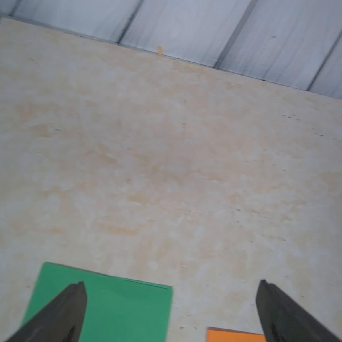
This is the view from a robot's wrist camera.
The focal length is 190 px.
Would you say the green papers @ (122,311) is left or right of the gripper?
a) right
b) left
b

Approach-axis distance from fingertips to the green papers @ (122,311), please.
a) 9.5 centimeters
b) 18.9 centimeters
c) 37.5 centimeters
a

